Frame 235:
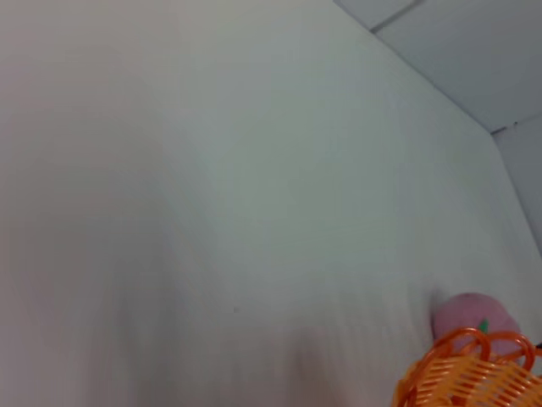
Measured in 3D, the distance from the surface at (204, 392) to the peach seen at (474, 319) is 23.1 cm.
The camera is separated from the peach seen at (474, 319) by 35.9 cm.
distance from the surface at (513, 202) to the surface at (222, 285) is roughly 64.0 cm
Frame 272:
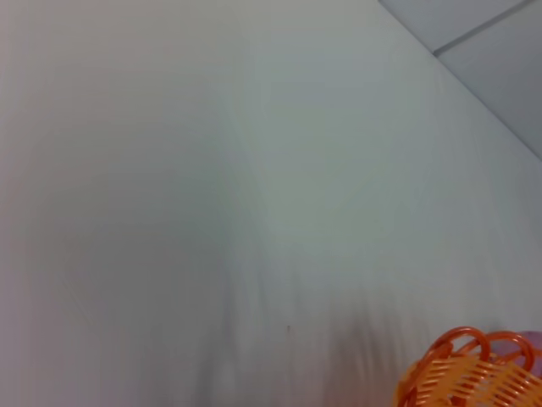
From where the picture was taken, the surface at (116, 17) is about 20.0 cm away.
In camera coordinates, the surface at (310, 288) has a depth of 23.1 cm.
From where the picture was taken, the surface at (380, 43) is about 41.4 cm away.
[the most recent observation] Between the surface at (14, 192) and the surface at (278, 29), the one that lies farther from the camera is the surface at (278, 29).
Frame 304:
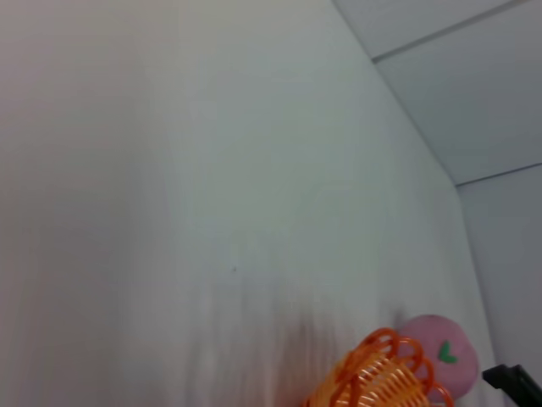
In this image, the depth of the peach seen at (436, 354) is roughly 36.3 cm.
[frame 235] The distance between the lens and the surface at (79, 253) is 18.0 cm.
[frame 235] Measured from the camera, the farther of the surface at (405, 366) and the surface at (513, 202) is the surface at (513, 202).
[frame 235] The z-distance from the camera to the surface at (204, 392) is 19.9 cm.
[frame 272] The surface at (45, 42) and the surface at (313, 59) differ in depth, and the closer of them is the surface at (45, 42).
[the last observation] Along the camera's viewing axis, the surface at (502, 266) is 78.4 cm out.
